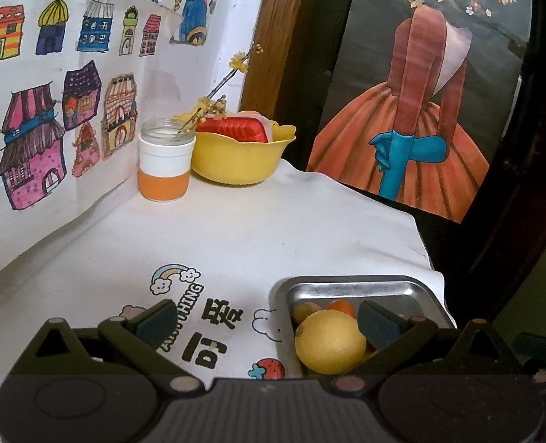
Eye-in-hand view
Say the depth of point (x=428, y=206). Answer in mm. 853
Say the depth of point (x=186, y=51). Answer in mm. 402
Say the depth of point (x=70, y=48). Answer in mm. 172
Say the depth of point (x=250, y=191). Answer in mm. 488
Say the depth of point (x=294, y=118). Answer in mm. 793
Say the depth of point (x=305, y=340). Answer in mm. 204
